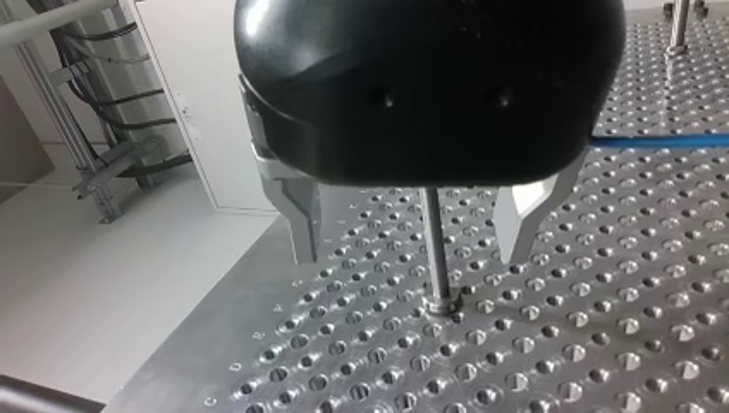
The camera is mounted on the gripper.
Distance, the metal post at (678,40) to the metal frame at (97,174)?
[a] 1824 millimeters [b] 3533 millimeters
a

